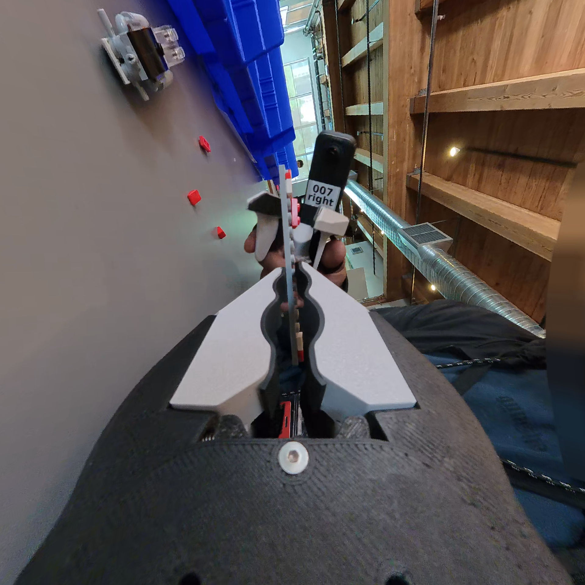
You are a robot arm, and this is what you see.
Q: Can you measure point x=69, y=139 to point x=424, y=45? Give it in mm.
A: About 5569mm.
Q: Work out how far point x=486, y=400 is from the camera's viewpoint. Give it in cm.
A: About 28.6cm.
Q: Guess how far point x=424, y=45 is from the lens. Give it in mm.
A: About 3716mm.
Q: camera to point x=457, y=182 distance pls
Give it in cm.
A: About 377.9cm.
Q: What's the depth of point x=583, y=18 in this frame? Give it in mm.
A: About 1999mm.
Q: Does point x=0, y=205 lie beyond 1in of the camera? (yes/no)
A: Yes.
